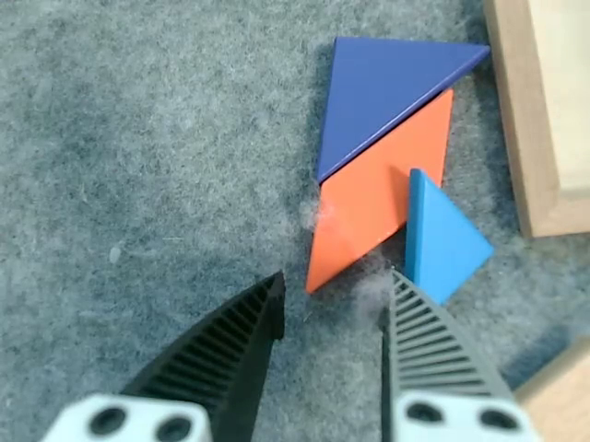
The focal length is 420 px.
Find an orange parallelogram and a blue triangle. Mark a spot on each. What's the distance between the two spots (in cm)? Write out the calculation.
Orange parallelogram: at (363, 198), depth ~ 12.5 cm
Blue triangle: at (383, 78), depth ~ 12.8 cm
Offset in the image plane ~ 3.7 cm
Depth offset = 12.8 - 12.5 = 0.3 cm
Straight-line distance = sqrt(offset in the image plane**2 + depth offset**2) = sqrt(3.7**2 + 0.3**2) = 3.7 cm
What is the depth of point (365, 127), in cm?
12.8
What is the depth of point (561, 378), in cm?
11.3
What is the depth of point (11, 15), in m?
0.17
